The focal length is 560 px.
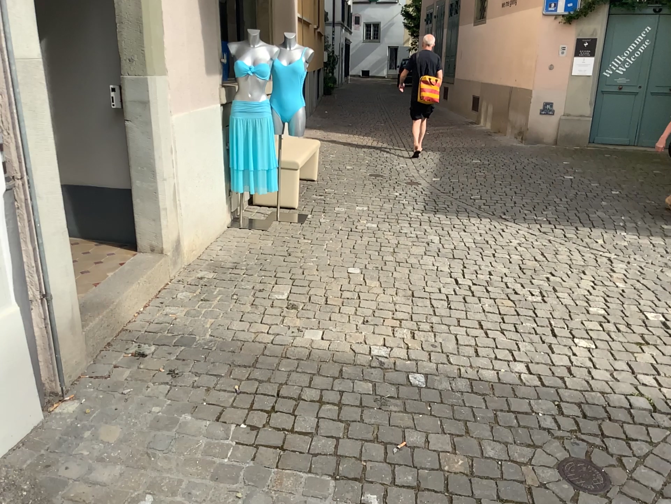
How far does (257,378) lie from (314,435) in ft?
1.55

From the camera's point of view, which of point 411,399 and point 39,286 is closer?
point 39,286

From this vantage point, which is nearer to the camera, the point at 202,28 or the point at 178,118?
the point at 178,118

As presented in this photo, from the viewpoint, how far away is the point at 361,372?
269 centimetres

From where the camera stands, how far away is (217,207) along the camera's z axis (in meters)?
4.40

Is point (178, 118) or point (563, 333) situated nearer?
point (563, 333)

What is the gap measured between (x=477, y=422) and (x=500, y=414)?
13 cm

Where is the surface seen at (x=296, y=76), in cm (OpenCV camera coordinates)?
(-29, -153, 484)

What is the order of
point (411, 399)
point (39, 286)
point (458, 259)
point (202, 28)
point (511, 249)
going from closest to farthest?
point (39, 286), point (411, 399), point (202, 28), point (458, 259), point (511, 249)

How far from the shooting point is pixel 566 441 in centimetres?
231

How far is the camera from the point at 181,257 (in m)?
3.71

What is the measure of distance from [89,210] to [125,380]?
1.69 metres

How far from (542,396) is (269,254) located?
87.3 inches

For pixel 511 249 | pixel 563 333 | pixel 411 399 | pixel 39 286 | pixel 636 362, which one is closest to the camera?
pixel 39 286

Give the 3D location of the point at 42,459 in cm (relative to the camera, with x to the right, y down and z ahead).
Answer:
(-103, 74, 199)

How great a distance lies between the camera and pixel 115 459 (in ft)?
6.63

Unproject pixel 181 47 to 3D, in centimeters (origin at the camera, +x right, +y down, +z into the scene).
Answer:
(-95, -130, 355)

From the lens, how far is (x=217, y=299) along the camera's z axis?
11.0 ft

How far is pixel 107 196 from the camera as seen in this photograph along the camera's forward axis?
145 inches

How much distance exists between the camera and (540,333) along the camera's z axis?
3195 mm

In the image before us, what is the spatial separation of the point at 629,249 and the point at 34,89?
4705mm

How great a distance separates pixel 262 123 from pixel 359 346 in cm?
229

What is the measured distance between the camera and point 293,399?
96.5 inches
